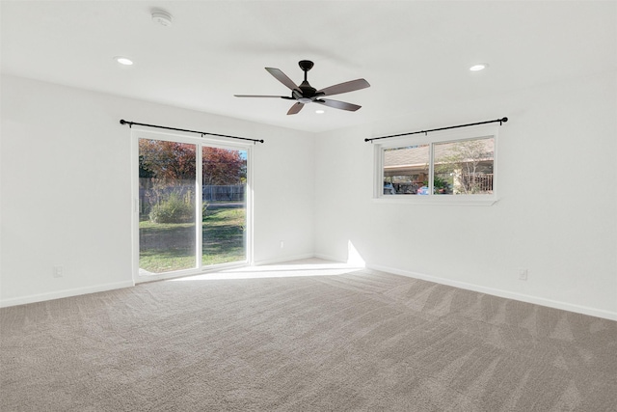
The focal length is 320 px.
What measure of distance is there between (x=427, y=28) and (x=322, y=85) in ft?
4.50

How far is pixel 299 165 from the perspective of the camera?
6105 millimetres

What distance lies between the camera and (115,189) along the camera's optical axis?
13.4 ft

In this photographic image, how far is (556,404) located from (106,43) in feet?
13.2

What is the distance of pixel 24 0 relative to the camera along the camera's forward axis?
2.07 m

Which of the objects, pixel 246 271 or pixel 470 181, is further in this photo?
pixel 246 271

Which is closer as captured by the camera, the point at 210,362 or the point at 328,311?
the point at 210,362

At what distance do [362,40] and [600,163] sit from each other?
2.74 metres

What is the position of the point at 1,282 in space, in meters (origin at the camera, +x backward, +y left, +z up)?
(-3.39, 3.20, -0.79)

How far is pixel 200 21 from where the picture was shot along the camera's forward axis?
2.31 meters

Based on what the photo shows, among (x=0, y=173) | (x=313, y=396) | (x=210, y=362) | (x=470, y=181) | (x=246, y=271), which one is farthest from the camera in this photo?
(x=246, y=271)

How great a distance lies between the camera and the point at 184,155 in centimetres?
473

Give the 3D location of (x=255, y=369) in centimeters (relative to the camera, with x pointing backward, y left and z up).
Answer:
(-227, 37, -114)

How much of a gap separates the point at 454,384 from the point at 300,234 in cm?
428

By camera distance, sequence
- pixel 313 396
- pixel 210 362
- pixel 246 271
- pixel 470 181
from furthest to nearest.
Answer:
pixel 246 271
pixel 470 181
pixel 210 362
pixel 313 396

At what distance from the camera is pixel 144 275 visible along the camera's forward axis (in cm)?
441

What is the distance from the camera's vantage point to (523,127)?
373 centimetres

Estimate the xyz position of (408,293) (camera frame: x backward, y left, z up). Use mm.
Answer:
(-3986, -1225, -1077)

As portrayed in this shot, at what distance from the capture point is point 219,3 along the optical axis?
210 centimetres

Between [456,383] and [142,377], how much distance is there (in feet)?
6.75

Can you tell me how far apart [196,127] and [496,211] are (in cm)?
418

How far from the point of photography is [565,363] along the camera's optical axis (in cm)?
234

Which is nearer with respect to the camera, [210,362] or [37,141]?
[210,362]
